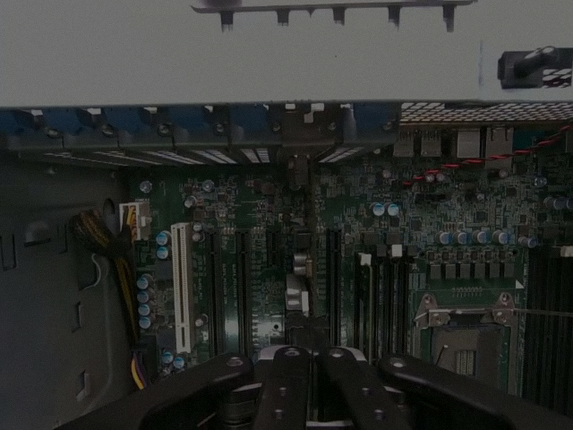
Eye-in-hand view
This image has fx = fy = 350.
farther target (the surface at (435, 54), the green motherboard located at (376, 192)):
the green motherboard located at (376, 192)
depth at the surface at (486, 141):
21.0 cm
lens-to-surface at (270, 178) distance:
23.8 cm
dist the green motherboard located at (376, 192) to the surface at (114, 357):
20.3 cm
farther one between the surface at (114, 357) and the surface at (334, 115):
the surface at (114, 357)
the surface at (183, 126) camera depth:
12.1 cm
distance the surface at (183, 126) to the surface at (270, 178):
12.0 cm
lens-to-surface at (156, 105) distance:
8.9 cm
